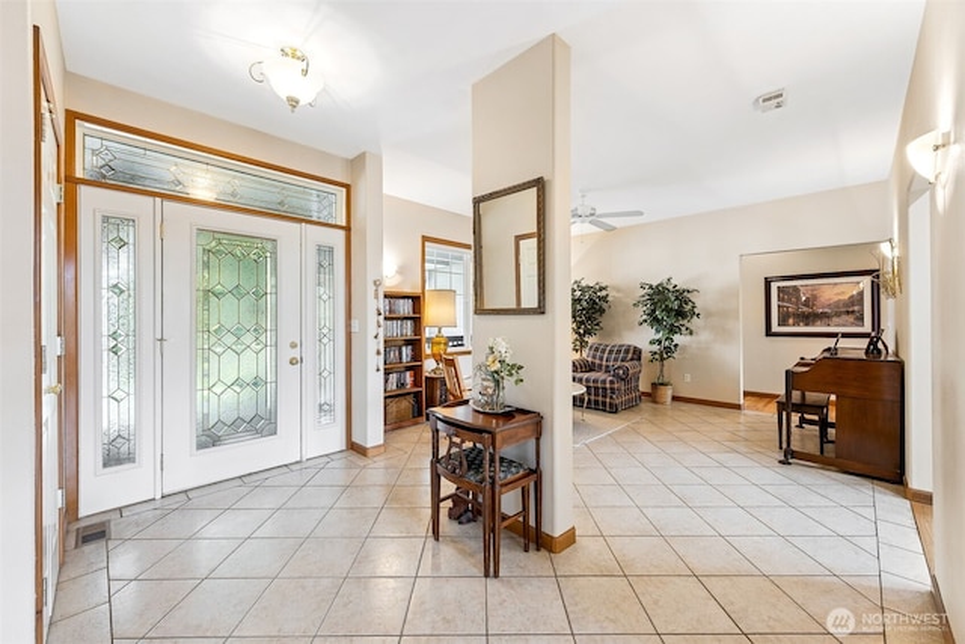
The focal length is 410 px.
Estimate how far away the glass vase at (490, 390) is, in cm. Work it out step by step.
Edge pixels: (482, 364), (482, 411)
Actual size: about 25.9 cm
Size in pixels = 411 - 364 = 47 px
Distance = focal length * actual size / size in pixels = 410 * 25.9 / 47 = 225.9 cm
